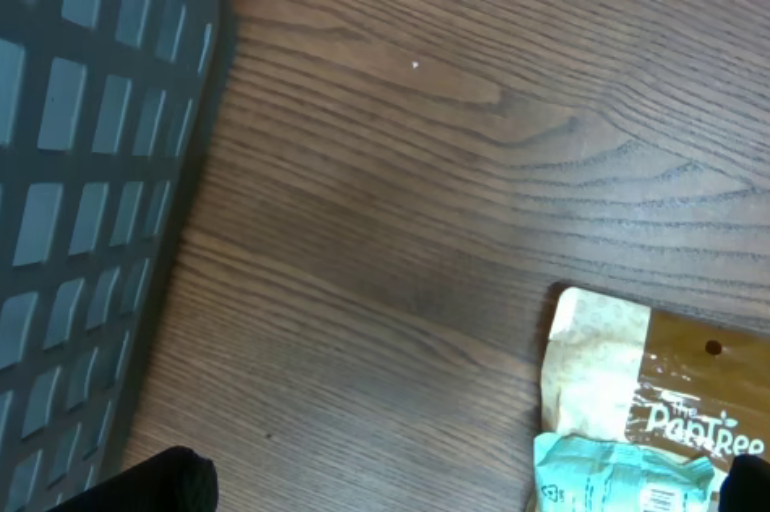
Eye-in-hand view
1. In this wrist-cam shot, is the teal packet on the left or the right side of the fingers?
right
2. I'm trying to aim at the grey basket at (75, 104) — tell me the sideways and up/down shift.
left: 11.2 centimetres, up: 5.5 centimetres
3. Is the teal packet higher or lower than the gripper's aim point in the wrist camera, and by what distance?
down: 11.5 centimetres
4. How much more forward travel do the fingers need to be level with the grey basket?
about 9.0 centimetres
